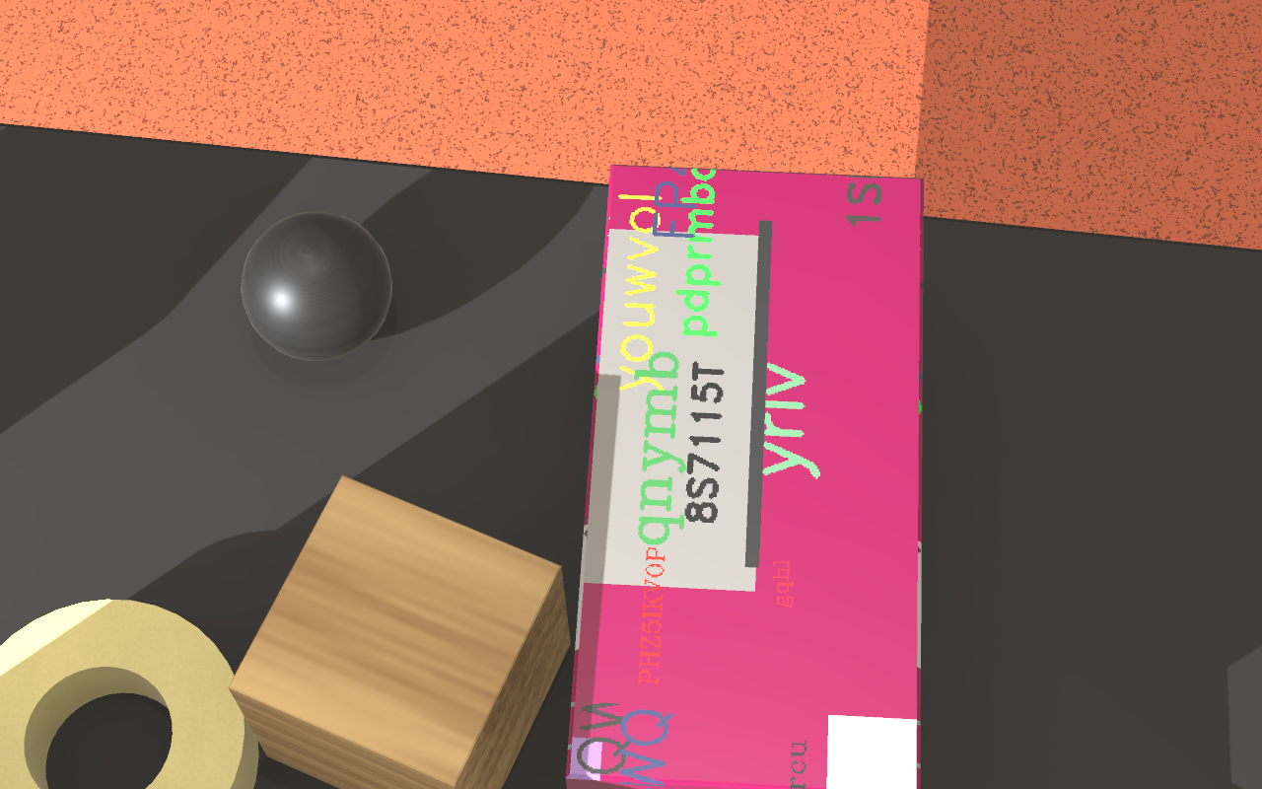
1. The cube near (403, 650) vs pixel (931, 322): is the first one farther from the camera?
Nope
2. What depth would a depth sensor at the camera report for the ball near (316, 286)? Report lengths in centimetres. Roughly is fine. Digits only.
52
3. Checking: how far is pixel (332, 677) from my camera right now? Report lengths in centimetres. Roughly is fine. Digits only.
46
4. If I drew a straight line from the cube near (403, 650) to the ball near (316, 286), how long would it be? Report lengths in centimetres. Roughly is fine. Digits only.
10
5. Say whether pixel (925, 181) is located less than 310 cm from the camera that shot this.
Yep
6. camera to pixel (898, 194) distance pls
Report lengths in centimetres. Roughly is fine. Digits only.
48
7. Kindly provide the distance between pixel (147, 47) and pixel (931, 322). Report lengths in centimetres. Roughly is fine. Digits only.
111
8. what is distance of pixel (1089, 149) to the camera
Report lengths in centimetres. Roughly is fine. Digits only.
152
